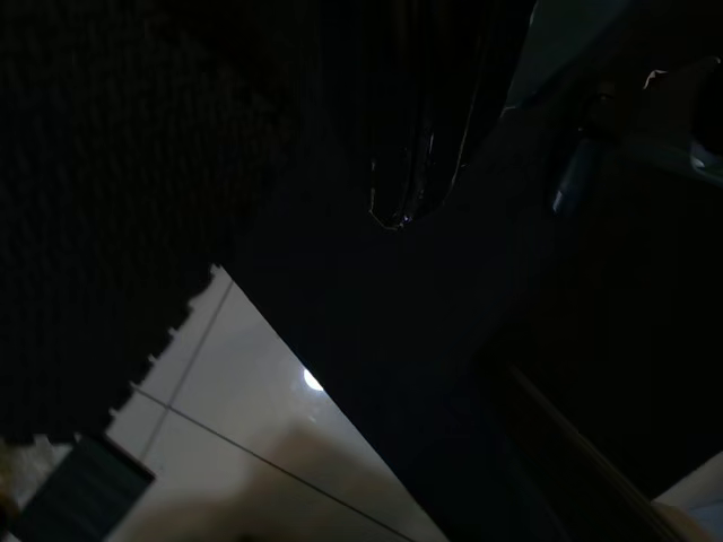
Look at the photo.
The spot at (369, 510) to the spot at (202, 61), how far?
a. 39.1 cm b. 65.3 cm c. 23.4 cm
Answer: b. 65.3 cm
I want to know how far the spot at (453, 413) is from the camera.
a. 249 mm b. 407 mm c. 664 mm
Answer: c. 664 mm
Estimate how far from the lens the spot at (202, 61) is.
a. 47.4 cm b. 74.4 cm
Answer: a. 47.4 cm
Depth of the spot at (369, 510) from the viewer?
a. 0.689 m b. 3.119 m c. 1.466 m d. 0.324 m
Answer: a. 0.689 m
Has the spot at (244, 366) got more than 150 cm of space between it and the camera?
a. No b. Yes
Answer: a. No
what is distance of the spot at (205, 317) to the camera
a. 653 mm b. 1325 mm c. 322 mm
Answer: a. 653 mm
